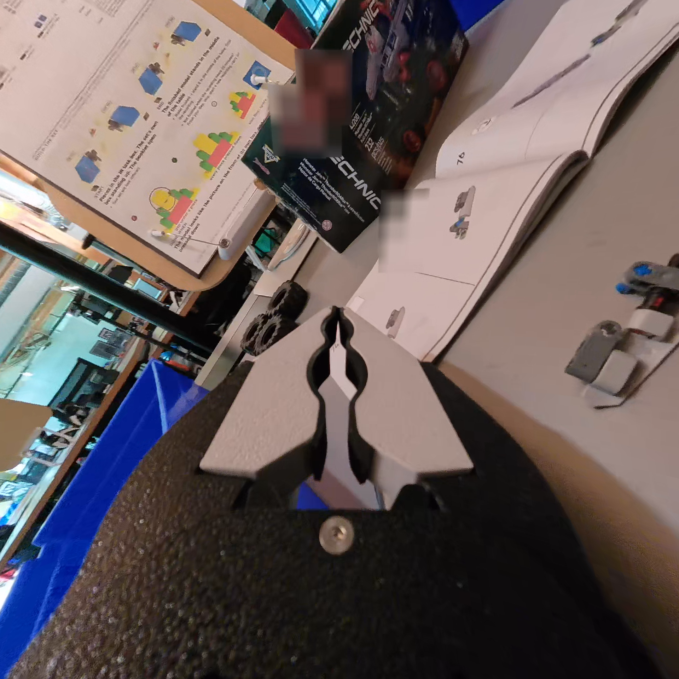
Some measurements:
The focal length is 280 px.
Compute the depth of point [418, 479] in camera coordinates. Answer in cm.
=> Depth: 6.3 cm.
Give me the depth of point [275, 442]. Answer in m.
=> It's about 0.070 m away.
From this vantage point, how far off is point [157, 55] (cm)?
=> I'd say 35.0 cm.
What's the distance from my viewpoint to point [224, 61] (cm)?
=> About 35.7 cm.
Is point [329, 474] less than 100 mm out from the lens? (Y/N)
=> N.
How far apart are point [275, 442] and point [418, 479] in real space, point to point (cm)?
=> Best guess: 3.4 cm.
